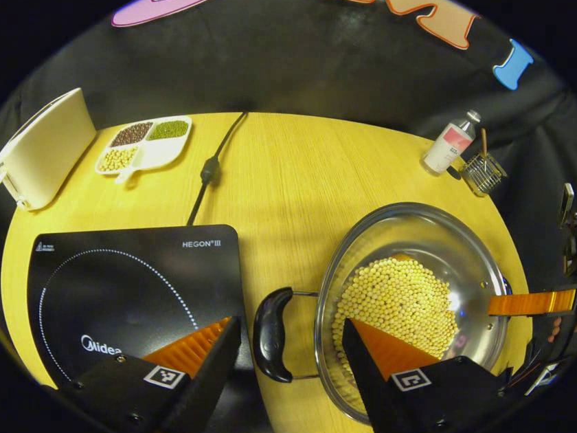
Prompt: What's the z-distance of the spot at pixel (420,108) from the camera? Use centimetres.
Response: 40.1

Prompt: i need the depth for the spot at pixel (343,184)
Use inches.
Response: 12.6

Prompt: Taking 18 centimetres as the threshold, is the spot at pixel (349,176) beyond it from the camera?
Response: yes

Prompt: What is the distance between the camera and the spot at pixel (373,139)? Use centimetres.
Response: 41.7

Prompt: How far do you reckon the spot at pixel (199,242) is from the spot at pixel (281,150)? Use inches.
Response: 9.0

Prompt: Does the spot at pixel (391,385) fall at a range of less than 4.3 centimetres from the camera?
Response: no

